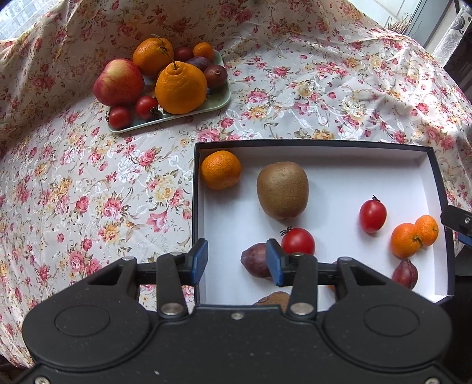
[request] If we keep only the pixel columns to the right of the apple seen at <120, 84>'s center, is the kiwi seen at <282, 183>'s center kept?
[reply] yes
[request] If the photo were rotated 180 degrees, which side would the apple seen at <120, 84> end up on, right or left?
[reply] right
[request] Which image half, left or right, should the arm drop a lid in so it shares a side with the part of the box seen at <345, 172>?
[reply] right
